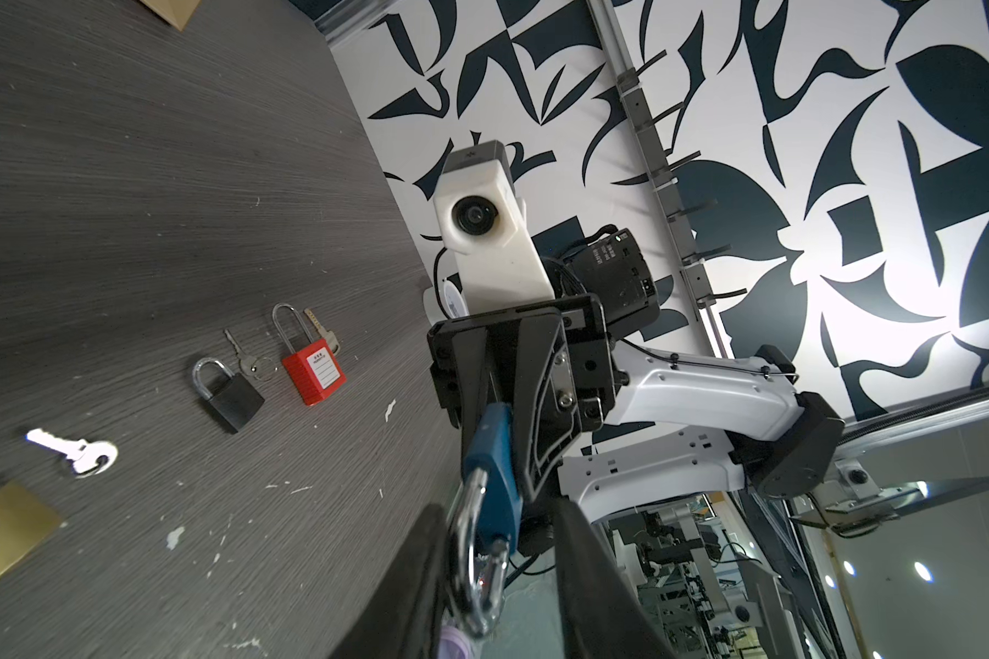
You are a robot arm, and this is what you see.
To avoid the silver key at pixel [90, 456], the gripper should sidestep right.
From the black padlock at pixel [237, 401], the jaws are off to the right as seen in the photo.
